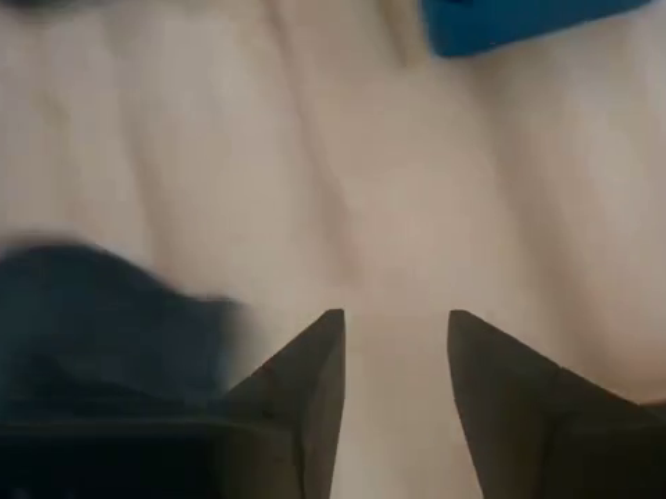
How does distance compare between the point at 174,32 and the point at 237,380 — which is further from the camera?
the point at 174,32

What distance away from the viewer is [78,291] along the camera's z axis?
0.310 metres

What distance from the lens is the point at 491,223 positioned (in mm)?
302

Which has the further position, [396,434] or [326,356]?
[396,434]

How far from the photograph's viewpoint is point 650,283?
28.2cm

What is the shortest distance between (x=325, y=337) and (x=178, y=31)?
1.157ft

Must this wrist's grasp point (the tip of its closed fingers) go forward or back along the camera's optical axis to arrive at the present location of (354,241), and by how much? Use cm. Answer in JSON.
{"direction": "forward", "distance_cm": 20.5}

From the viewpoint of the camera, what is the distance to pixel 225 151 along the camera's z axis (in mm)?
338

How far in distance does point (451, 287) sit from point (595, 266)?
97 millimetres

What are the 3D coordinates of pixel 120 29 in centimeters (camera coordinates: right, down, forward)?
(-16.9, -17.5, 36.7)

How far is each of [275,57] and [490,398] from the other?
0.324 m

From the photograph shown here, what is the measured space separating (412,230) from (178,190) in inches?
6.86

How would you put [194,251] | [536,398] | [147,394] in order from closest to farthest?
[536,398] < [147,394] < [194,251]

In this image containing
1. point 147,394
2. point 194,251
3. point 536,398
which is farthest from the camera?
point 194,251

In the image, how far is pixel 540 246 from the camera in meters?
0.295

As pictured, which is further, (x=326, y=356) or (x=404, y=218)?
(x=404, y=218)

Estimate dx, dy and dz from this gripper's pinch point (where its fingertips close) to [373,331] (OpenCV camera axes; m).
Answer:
(0.011, 0.037, 0.194)

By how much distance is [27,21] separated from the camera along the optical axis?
38.0 centimetres

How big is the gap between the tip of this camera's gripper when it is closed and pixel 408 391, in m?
0.202

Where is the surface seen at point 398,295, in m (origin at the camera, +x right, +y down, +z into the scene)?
(0.045, 0.032, 0.303)

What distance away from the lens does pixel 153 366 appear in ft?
0.972

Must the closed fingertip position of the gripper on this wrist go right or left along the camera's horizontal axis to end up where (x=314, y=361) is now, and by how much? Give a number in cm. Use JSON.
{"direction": "left", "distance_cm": 2.0}

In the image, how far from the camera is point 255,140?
1.101 feet

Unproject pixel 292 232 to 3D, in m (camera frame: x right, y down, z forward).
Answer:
(-0.028, -0.012, 0.321)

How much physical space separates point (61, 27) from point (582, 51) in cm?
40.4

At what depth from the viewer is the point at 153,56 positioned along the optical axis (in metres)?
0.359

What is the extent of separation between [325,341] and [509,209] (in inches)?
9.98
